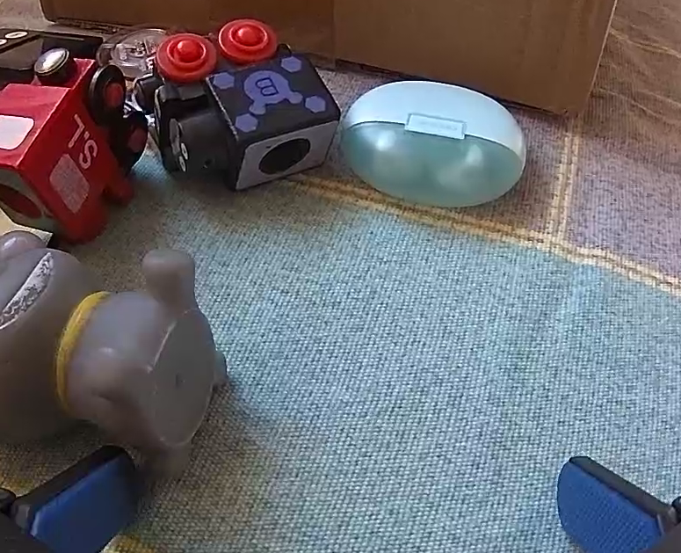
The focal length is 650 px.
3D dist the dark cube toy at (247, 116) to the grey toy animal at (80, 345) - 8.7 centimeters.
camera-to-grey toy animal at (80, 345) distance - 13.1 centimeters.
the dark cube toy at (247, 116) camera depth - 18.6 centimeters.
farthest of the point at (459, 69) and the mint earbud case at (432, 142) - The point at (459, 69).
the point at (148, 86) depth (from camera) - 19.3 centimeters.
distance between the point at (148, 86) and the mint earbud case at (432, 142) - 9.0 centimeters.
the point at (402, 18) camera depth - 22.3 centimeters.
